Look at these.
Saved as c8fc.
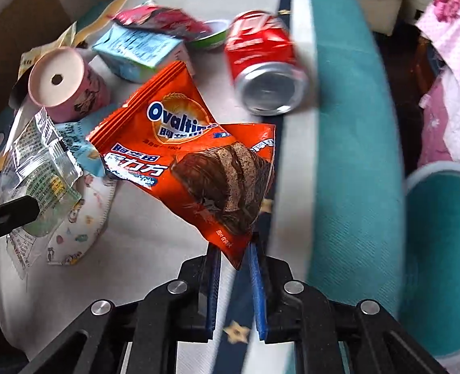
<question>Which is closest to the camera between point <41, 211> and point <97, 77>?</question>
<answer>point <41, 211></answer>
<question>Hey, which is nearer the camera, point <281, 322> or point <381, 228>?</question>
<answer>point <281, 322></answer>
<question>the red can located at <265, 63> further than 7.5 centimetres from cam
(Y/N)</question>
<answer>Y</answer>
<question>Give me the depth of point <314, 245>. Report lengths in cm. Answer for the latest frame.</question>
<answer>15.4</answer>
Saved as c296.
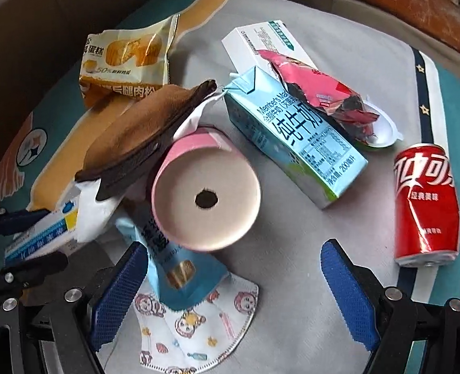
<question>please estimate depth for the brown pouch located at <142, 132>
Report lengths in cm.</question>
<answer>15.4</answer>
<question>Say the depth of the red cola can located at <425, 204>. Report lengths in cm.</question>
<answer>14.5</answer>
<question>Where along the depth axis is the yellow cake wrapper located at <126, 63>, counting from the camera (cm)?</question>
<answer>22.6</answer>
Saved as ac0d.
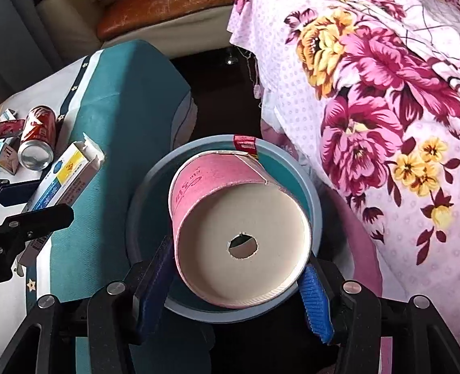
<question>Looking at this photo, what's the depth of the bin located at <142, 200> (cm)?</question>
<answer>30.8</answer>
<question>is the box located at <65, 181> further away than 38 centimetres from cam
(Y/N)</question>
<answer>N</answer>
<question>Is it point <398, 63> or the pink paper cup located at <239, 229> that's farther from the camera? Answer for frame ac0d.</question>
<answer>point <398, 63></answer>
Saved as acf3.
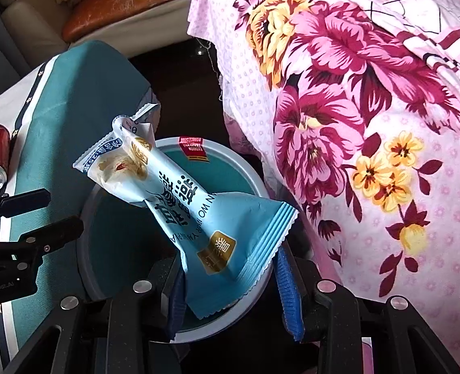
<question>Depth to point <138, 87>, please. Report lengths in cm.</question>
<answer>50.4</answer>
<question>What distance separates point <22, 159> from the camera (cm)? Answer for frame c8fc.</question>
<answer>12.6</answer>
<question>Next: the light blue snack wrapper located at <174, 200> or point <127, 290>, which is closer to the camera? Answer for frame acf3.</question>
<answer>point <127, 290></answer>
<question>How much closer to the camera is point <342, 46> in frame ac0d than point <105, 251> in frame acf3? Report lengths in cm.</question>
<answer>6.0</answer>
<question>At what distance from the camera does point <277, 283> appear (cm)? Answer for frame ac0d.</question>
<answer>9.6</answer>
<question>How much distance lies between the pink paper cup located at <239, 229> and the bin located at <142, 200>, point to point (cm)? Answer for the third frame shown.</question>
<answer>24.5</answer>
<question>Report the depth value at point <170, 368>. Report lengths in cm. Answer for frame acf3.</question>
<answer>27.7</answer>
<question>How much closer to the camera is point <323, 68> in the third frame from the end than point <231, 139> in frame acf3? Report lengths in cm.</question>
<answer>31.5</answer>
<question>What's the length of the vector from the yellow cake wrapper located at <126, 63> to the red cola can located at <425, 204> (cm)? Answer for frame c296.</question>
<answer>30.8</answer>
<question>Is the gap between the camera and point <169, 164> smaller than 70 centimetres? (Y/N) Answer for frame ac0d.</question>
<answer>Y</answer>
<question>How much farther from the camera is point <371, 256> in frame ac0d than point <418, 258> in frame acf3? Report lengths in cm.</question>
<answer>11.6</answer>
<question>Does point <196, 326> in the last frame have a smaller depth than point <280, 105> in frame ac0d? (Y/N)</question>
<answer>Y</answer>
